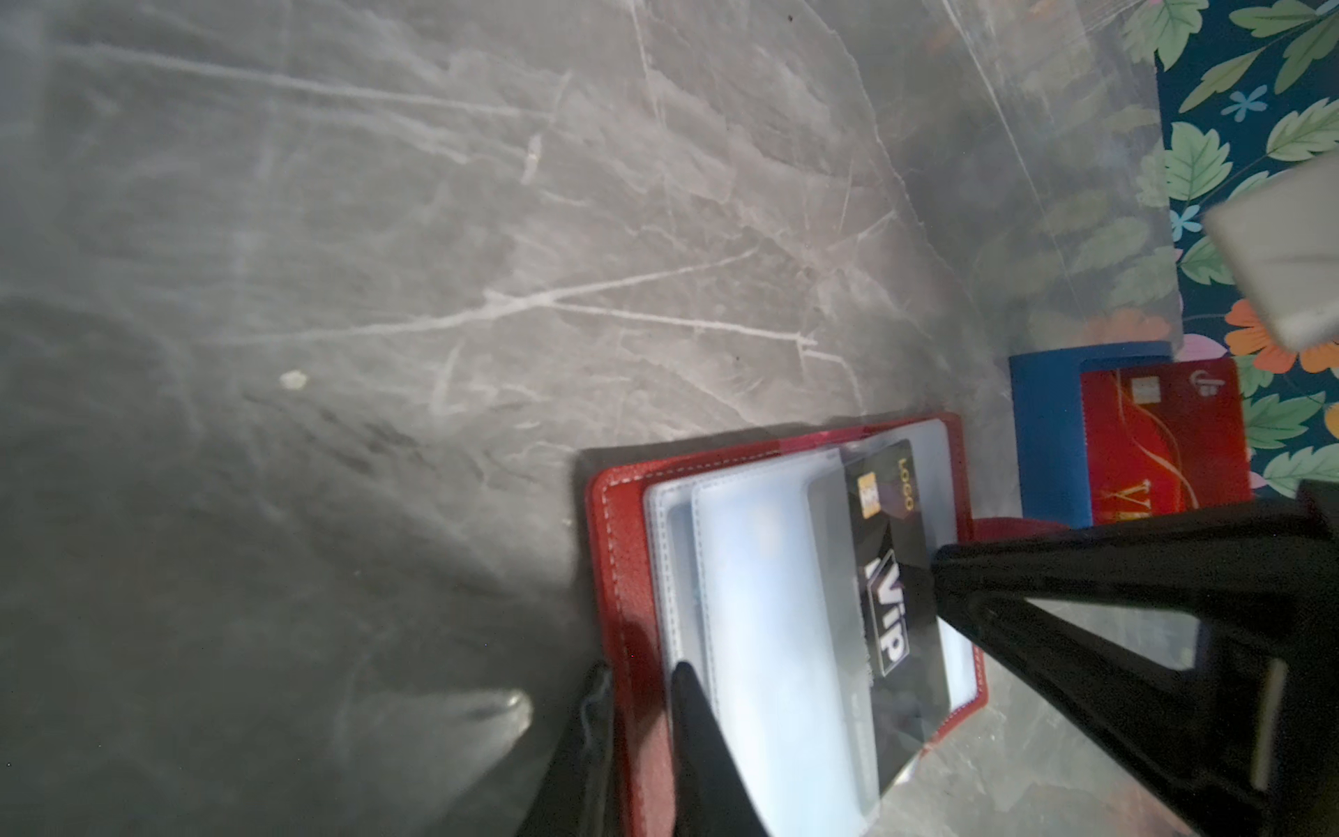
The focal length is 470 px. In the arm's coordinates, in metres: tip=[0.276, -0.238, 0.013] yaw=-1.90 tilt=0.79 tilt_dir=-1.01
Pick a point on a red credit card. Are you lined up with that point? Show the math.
Red credit card: at (1164, 428)
Going straight down, the gripper lands at: (654, 683)
Gap right in the image ≈ 0.232 m
Gap up in the image ≈ 0.058 m
Image right, in the arm's axes = (cos(yaw), sin(yaw)) = (cos(-1.90), sin(-1.90)) = (-0.323, -0.946)
Image up, in the arm's axes = (-sin(yaw), cos(yaw)) = (0.946, -0.323)
Move = gap right × image right + gap up × image up = 0.232 × (-0.323, -0.946) + 0.058 × (0.946, -0.323) = (-0.020, -0.238) m
New position = tip + move = (0.276, -0.238) + (-0.020, -0.238) = (0.256, -0.476) m
Length of the move = √((-0.020)² + (-0.238)²) = 0.239 m
Lined up (within 0.02 m)? 0.239 ≥ 0.02, so no
